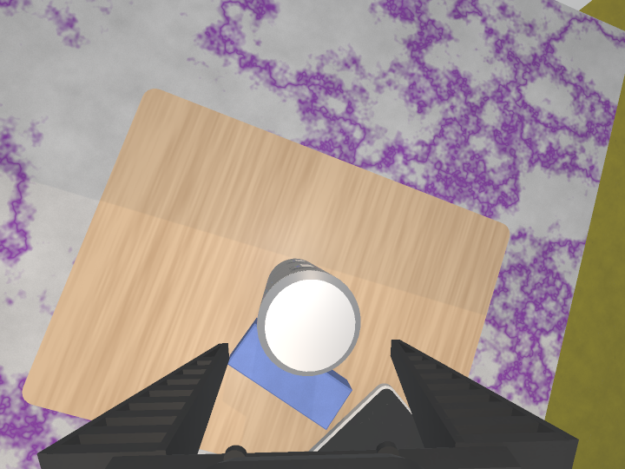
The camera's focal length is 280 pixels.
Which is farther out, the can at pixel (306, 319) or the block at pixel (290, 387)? the block
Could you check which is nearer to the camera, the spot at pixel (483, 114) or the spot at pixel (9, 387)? the spot at pixel (9, 387)
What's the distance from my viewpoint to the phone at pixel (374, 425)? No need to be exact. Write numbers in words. twenty-seven centimetres
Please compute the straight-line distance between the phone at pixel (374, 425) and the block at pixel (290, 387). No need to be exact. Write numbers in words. nine centimetres
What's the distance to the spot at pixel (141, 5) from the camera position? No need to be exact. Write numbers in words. twenty-seven centimetres
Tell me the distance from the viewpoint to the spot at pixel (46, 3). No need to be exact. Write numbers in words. twenty-six centimetres
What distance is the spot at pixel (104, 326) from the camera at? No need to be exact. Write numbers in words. twenty-five centimetres
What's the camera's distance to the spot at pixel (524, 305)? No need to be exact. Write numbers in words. thirty centimetres
